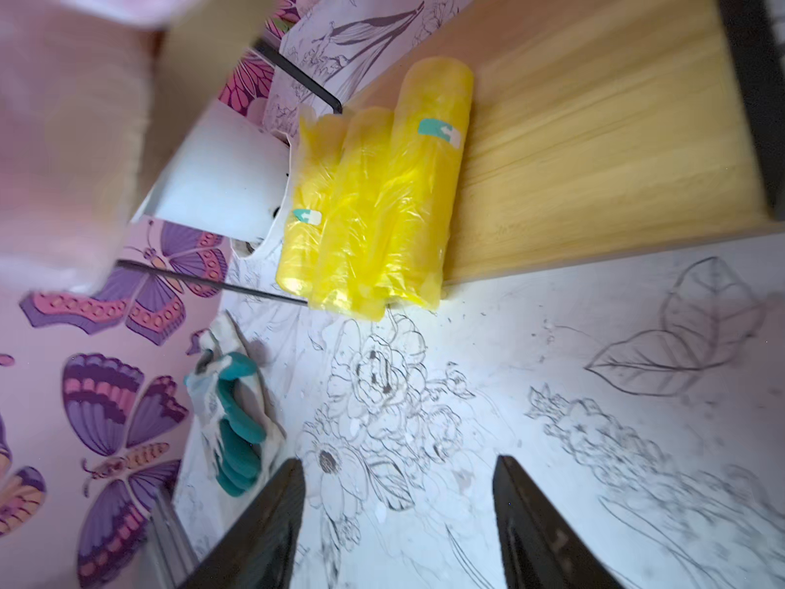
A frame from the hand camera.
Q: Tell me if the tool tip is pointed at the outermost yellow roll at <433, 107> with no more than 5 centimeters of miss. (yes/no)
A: no
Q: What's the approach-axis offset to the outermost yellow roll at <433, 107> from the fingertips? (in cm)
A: Approx. 15.7 centimeters.
